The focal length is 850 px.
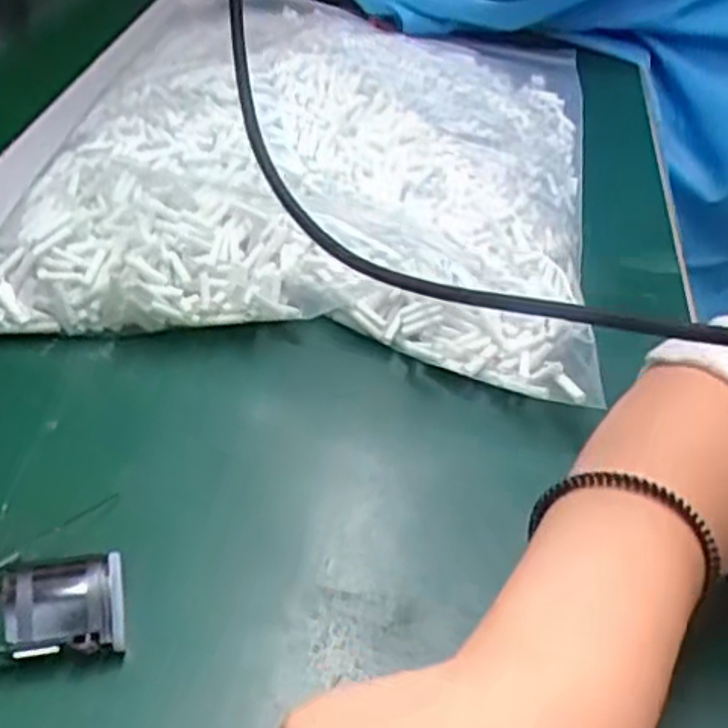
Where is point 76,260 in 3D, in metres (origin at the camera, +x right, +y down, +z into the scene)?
(-0.146, -0.052, 0.428)

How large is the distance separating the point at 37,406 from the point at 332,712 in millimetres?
250

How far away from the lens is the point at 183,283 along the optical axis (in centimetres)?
43.8

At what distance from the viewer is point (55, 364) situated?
0.423m

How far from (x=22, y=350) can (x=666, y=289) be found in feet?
1.190

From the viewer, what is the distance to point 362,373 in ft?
1.446

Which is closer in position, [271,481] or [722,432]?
[722,432]

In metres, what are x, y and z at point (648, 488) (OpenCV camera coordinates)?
(0.087, 0.038, 0.264)

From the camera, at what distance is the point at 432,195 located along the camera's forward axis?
1.626 feet

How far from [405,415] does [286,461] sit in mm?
64

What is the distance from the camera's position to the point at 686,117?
77.4 centimetres

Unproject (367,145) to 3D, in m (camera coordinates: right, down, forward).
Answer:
(0.002, -0.135, 0.524)

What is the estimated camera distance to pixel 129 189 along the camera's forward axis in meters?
0.456

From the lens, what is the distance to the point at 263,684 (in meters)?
0.308

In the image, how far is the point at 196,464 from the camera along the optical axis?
1.259 feet

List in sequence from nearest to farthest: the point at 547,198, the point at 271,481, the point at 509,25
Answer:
the point at 271,481, the point at 547,198, the point at 509,25

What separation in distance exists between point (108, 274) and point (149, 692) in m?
0.208

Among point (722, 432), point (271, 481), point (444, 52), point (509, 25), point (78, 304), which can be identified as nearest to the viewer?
point (722, 432)

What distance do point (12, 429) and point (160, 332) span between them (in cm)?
8.9

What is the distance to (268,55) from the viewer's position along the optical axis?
574 mm

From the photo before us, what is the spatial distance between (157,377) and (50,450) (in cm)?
6.4

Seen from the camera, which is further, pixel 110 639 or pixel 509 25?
pixel 509 25

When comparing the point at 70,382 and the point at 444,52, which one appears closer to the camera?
the point at 70,382
